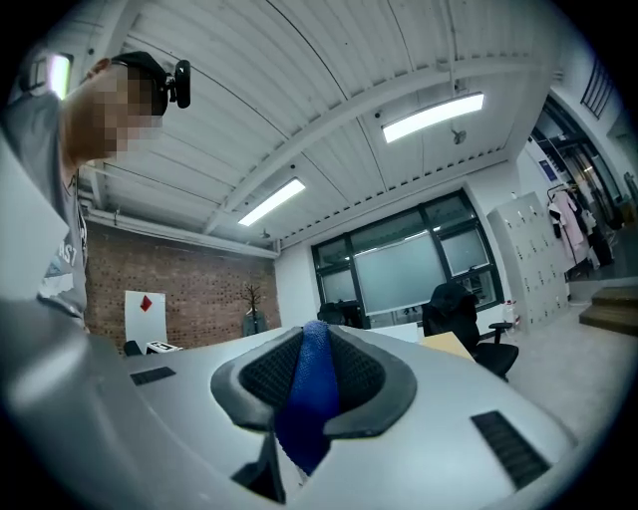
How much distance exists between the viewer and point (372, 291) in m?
2.996

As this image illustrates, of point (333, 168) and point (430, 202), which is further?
point (430, 202)

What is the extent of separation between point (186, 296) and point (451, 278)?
4.711 m

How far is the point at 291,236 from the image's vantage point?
383.2 centimetres

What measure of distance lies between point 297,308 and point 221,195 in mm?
2841

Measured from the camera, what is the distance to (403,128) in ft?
3.485

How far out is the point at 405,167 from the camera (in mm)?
2068

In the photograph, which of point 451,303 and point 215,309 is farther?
point 215,309

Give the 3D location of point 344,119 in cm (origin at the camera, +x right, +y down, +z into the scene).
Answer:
(26.3, -126.0, 111.7)

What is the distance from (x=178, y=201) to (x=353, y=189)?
2918 millimetres

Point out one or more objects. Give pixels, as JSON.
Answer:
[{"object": "cloth", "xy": [305, 398]}]

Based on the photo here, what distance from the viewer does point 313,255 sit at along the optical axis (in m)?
3.841

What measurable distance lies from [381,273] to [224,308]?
3.267 meters

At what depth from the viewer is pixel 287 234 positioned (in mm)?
3790

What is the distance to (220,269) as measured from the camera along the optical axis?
2858 millimetres

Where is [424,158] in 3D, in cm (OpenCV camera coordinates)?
(172.0, -151.9, 186.7)

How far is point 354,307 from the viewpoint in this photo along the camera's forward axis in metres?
3.083

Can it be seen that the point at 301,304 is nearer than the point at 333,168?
No
